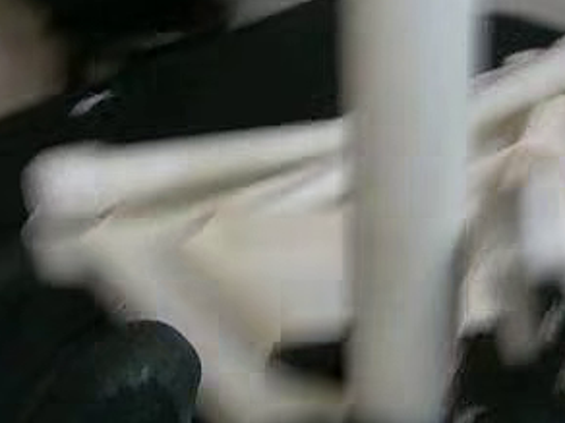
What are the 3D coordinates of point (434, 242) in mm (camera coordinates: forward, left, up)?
(234, -46, -9)

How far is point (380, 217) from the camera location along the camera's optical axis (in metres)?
0.235

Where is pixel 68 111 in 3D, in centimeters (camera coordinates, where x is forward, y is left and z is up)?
(82.7, 21.5, 10.1)

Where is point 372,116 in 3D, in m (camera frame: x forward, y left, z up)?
(0.227, -0.026, 0.027)

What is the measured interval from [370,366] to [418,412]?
0.072 feet

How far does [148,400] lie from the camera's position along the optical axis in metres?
0.085

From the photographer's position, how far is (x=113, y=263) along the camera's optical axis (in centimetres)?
53.7

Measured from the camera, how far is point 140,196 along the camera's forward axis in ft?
1.807

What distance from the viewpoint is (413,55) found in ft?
0.708

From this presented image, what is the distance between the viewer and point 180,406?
3.63 inches

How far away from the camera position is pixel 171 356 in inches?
3.69

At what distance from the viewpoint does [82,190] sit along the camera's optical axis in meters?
0.540

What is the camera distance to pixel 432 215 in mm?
231

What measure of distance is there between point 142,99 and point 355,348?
0.609 m
